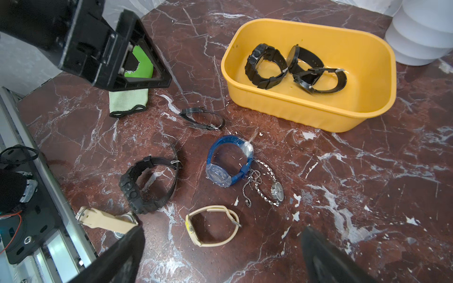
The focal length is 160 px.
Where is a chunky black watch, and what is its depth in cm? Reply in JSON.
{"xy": [265, 52], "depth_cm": 30.2}
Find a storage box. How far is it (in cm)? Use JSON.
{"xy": [351, 50], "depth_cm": 28.0}
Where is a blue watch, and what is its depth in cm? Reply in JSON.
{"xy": [217, 174], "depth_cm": 21.9}
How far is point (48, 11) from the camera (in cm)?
12.2
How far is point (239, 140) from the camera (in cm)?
25.9
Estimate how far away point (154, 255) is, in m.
0.218
